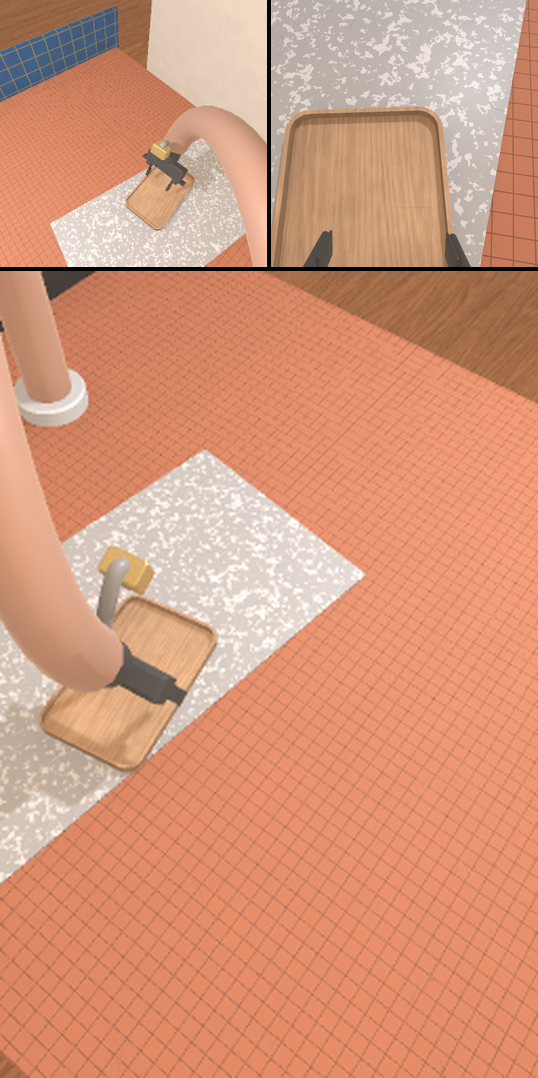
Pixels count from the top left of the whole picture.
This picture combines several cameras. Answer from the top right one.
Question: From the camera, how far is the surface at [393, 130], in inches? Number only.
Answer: 7.2

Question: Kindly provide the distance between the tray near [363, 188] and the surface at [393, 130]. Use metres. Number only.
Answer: 0.047

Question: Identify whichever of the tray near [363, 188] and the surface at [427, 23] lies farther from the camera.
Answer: surface at [427, 23]

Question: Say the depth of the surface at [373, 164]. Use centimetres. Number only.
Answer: 17.4

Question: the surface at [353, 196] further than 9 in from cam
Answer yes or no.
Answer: No

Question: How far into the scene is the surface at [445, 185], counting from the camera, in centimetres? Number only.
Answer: 16.2

